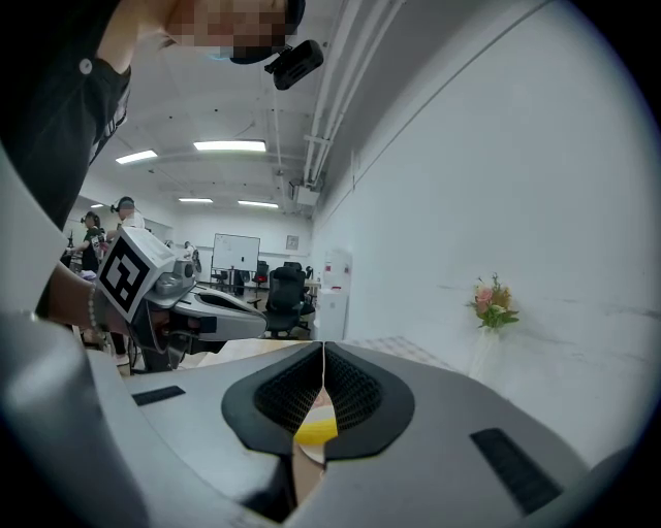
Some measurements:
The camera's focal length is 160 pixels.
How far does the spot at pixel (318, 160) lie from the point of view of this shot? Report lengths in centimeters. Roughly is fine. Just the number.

219

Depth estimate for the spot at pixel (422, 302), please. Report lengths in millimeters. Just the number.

701

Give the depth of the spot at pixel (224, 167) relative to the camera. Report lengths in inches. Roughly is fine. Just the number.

123

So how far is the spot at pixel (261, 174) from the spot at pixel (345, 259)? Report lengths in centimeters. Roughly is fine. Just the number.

353

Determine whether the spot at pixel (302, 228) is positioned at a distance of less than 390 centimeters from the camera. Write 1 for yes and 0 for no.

0

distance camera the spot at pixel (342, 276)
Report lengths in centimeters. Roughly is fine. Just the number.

178

